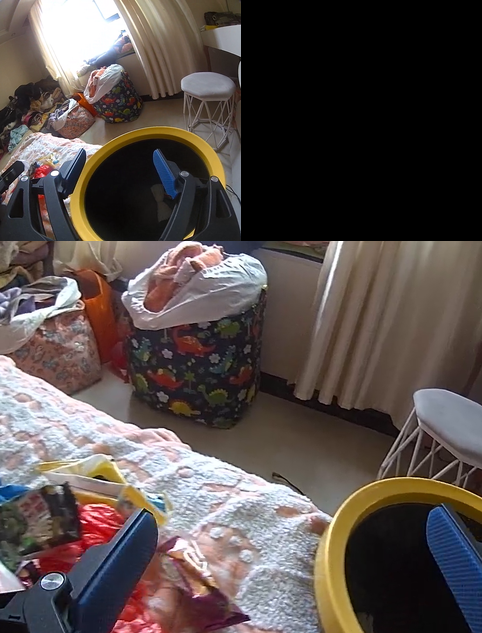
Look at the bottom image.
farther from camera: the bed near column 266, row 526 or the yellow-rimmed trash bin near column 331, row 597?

Given the bed near column 266, row 526 and the yellow-rimmed trash bin near column 331, row 597, the farther one from the lens is the bed.

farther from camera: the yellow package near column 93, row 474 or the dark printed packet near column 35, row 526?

Given the yellow package near column 93, row 474 and the dark printed packet near column 35, row 526, the farther one from the lens is the yellow package.

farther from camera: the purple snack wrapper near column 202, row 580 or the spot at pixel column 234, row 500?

Given the purple snack wrapper near column 202, row 580 and the spot at pixel column 234, row 500, the farther one from the lens is the spot at pixel column 234, row 500.

